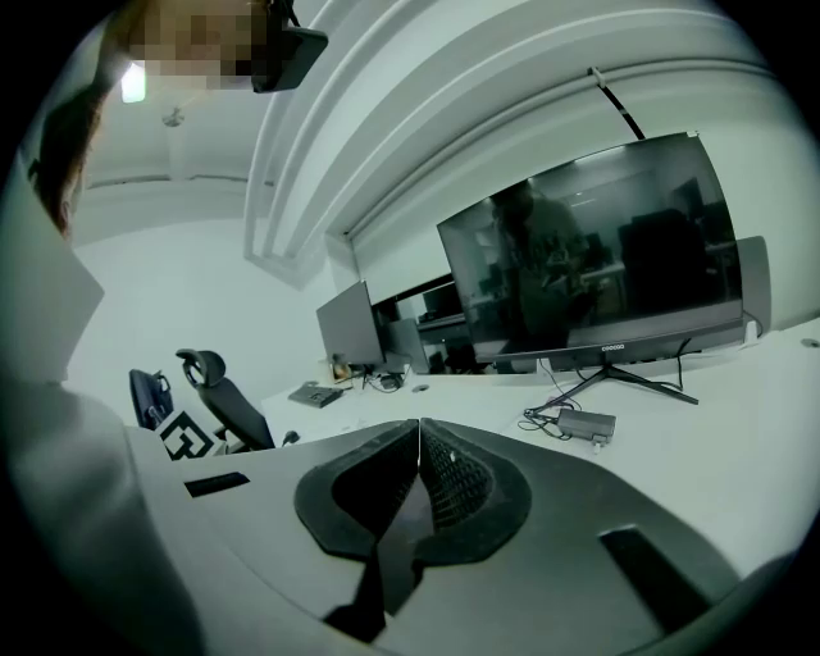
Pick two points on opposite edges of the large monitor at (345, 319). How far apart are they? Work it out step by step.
Physical size: about 35.6 cm
Edges: (339, 293), (357, 364)
Apparent size = sqrt((357 - 339)^2 + (364 - 293)^2) = 73 px
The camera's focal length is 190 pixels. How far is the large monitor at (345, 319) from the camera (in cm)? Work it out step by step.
Depth = focal length * physical size / apparent size = 190 * 35.6 / 73 = 92.7 cm
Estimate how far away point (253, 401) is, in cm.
124.1
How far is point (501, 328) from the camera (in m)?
0.408
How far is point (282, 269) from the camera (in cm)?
160.7
